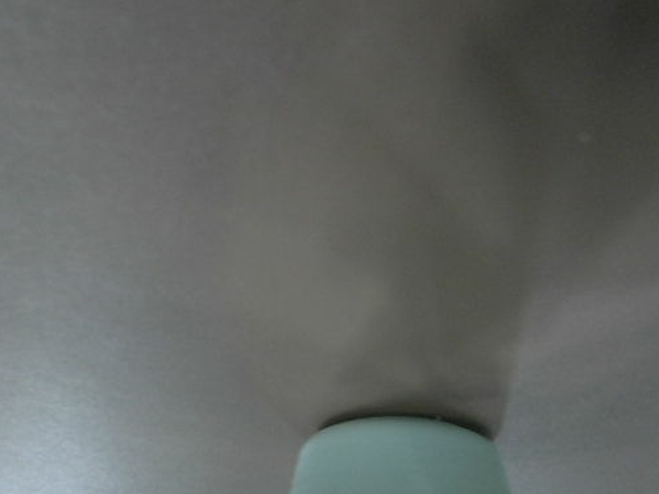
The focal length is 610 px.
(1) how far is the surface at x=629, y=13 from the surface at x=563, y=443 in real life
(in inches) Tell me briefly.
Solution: Around 5.4 inches.
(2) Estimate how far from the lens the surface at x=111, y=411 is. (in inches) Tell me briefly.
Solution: 6.8 inches or so.
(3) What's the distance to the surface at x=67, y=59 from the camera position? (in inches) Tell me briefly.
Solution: Approximately 3.0 inches.
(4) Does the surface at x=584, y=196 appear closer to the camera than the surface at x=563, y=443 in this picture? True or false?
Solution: True.
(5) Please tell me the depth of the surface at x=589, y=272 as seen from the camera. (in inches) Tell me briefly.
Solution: The surface at x=589, y=272 sits about 4.1 inches away.
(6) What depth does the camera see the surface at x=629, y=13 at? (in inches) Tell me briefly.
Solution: Close to 2.5 inches.
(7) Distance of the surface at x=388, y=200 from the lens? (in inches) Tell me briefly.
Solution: Depth: 3.6 inches.
